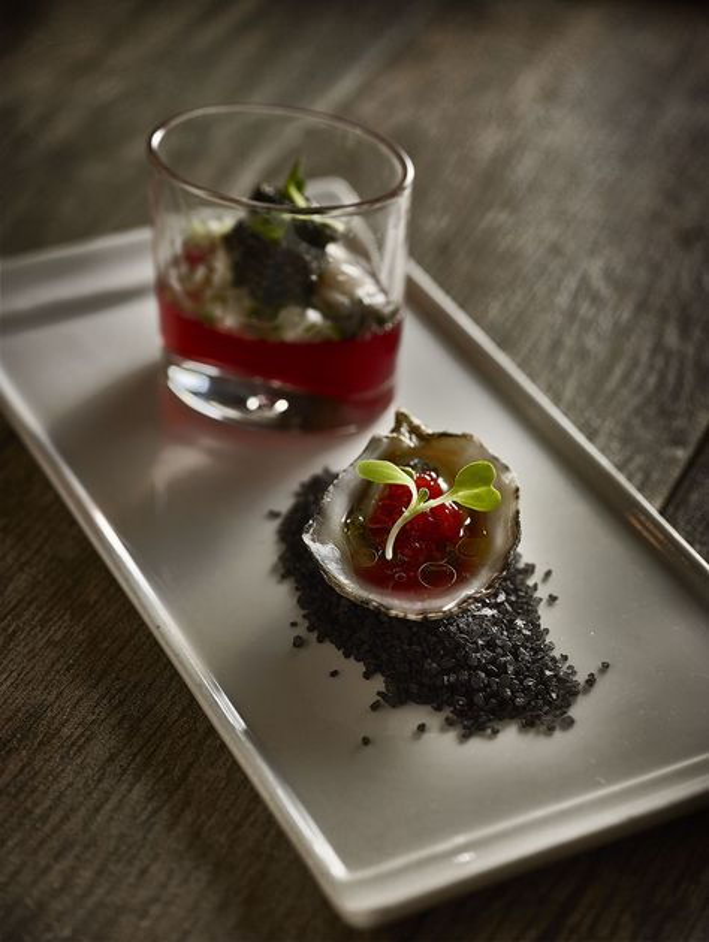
> For this image, determine the depth of the drinking glass at [280, 263]. Tell me briefly.
Somewhere near 59 cm.
> For this image, determine the depth of point [60, 679]. Tell me briefly.
Somewhere near 54 cm.
> For this image, determine the depth of the red gelee layer in glass at [286, 356]. Tell me briefly.
Somewhere near 61 cm.
> For this image, determine the depth of the oyster shell at [364, 494]. Tell me briefly.
Somewhere near 56 cm.
